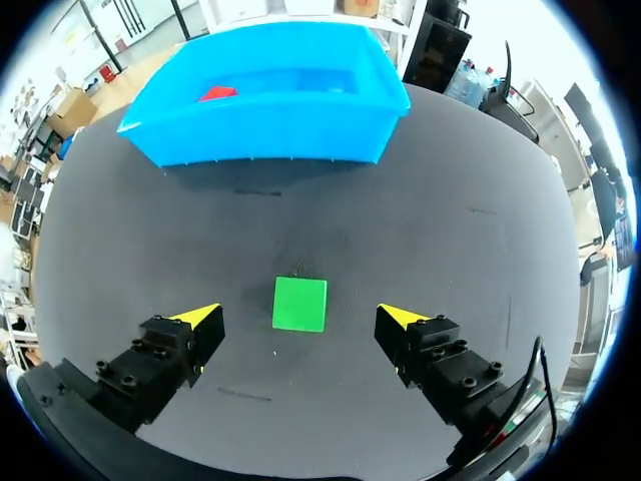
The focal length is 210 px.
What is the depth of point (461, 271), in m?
0.139
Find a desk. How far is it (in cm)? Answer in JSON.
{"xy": [450, 242], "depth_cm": 14.6}
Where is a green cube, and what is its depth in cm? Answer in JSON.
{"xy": [300, 303], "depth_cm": 11.2}
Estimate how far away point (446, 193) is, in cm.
15.8
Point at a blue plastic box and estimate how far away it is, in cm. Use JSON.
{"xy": [264, 141], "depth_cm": 14.6}
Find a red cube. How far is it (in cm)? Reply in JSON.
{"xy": [217, 94], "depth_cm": 15.5}
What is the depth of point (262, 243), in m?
0.149
